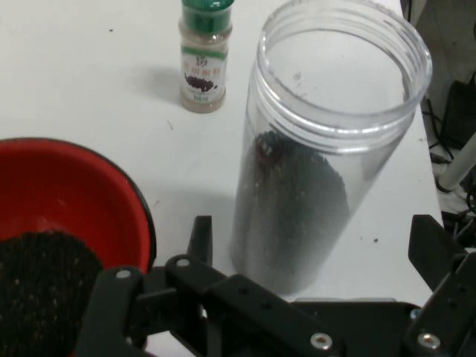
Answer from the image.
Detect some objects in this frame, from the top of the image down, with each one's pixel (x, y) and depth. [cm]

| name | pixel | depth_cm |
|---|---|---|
| spice bottle | [205, 28] | 30.0 |
| clear plastic jar | [336, 85] | 16.8 |
| red bowl | [46, 184] | 28.6 |
| black grain pile | [291, 206] | 19.9 |
| black grain pile | [47, 279] | 27.7 |

